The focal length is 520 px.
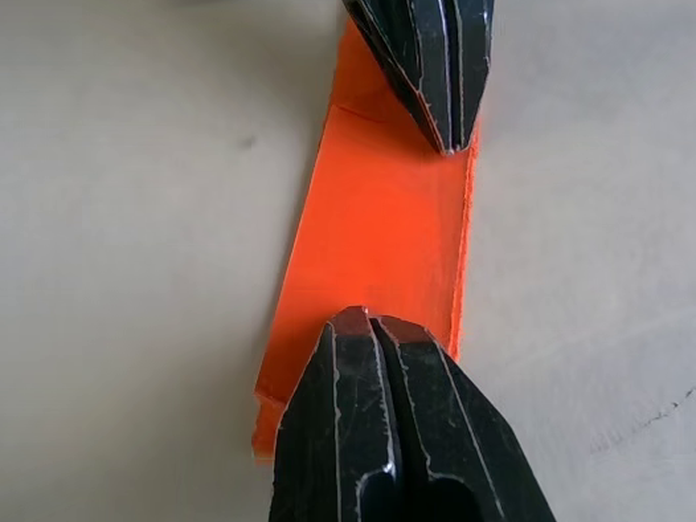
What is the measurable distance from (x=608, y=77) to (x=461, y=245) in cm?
6.6

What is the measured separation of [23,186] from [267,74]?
0.06 meters

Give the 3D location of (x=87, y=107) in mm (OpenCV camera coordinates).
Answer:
(-61, -36, 119)

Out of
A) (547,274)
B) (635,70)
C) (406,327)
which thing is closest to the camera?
(406,327)

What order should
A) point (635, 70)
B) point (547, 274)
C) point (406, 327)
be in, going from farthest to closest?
point (635, 70)
point (547, 274)
point (406, 327)

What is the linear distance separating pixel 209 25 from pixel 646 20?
118 mm

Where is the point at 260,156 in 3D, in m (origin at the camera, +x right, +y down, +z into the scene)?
(-0.020, -0.024, 0.119)

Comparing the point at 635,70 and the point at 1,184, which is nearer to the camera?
the point at 1,184

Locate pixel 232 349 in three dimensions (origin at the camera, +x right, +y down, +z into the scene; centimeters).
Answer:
(-2.3, 1.8, 10.3)

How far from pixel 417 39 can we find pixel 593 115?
0.05m

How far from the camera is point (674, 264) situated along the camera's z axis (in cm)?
11.8

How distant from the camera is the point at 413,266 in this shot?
112 mm

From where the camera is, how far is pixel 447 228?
11.6 centimetres

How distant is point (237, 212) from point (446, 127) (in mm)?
51

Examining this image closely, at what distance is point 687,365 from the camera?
0.11 metres

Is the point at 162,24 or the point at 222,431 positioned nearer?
the point at 222,431

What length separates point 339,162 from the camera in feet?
0.39

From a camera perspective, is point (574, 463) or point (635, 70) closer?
point (574, 463)

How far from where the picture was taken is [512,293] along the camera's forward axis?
111mm

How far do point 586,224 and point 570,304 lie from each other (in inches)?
0.80

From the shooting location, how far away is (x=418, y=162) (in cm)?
12.2

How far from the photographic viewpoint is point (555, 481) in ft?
0.32

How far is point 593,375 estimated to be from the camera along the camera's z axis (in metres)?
0.11
